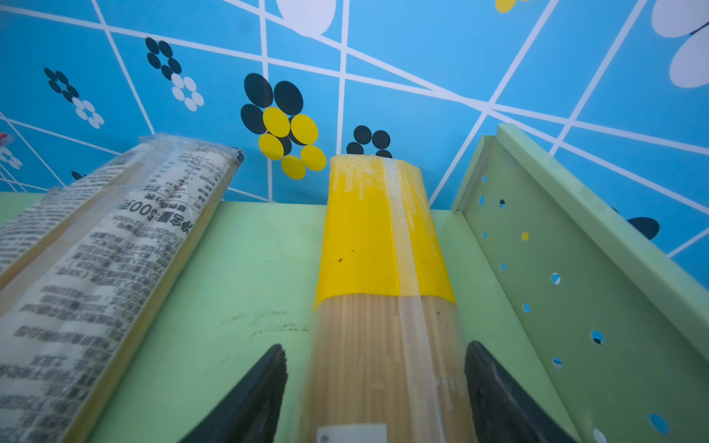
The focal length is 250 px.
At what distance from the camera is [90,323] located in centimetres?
10.1

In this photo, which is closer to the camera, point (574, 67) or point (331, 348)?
point (331, 348)

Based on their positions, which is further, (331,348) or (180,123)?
(180,123)

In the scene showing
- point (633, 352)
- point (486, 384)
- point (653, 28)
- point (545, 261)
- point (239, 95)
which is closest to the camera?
point (486, 384)

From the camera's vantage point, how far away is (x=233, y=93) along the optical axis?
0.281 metres

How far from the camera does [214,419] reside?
0.211ft

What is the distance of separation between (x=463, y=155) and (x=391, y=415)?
251 mm

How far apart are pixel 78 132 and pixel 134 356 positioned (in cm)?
42.5

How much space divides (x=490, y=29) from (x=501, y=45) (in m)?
0.016

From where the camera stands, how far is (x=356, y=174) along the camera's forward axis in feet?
0.587

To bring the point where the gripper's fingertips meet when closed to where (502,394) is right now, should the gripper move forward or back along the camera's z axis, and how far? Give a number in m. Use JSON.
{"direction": "back", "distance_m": 0.029}

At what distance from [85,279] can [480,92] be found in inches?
11.66

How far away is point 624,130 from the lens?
230 mm

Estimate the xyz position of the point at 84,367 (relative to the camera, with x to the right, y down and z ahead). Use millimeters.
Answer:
(-107, 53, 94)

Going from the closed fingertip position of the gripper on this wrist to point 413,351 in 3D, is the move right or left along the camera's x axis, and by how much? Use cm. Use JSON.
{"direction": "right", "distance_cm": 1.8}

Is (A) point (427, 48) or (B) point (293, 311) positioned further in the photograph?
(A) point (427, 48)

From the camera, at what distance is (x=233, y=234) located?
6.87 inches

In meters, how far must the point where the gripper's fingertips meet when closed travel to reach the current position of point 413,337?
0.021

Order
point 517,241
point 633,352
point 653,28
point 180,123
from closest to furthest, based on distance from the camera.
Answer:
point 633,352 < point 517,241 < point 653,28 < point 180,123

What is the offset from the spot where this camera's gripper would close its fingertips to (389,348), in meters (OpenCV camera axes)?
(0.009, -0.001, 0.005)

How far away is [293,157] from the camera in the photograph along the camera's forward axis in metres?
0.320

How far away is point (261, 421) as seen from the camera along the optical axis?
0.074 m

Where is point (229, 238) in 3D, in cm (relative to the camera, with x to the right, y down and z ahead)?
(-9.6, 1.4, 17.2)

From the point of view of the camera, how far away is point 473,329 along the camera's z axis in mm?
153

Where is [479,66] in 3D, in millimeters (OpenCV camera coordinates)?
(101, -127, 224)

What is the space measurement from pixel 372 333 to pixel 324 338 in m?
0.021

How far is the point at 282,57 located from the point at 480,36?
0.185m
